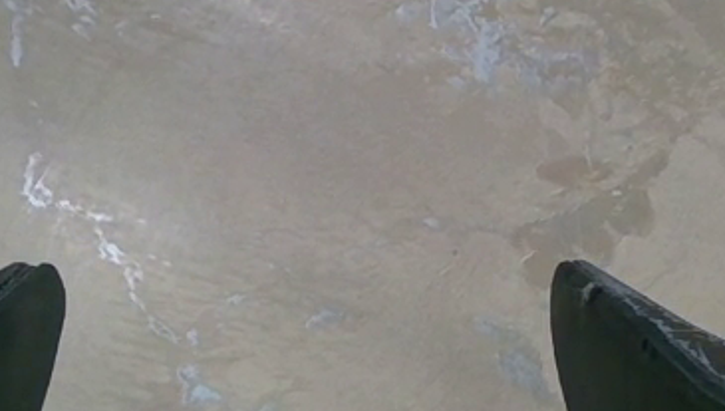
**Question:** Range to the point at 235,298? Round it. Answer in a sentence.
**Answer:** The camera is 29 cm from the point at 235,298.

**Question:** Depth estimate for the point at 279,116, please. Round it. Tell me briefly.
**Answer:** Roughly 30 cm from the viewpoint.

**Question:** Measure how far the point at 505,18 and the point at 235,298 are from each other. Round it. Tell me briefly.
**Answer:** 14 cm

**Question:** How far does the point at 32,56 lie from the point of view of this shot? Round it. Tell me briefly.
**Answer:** Looks like 29 cm.

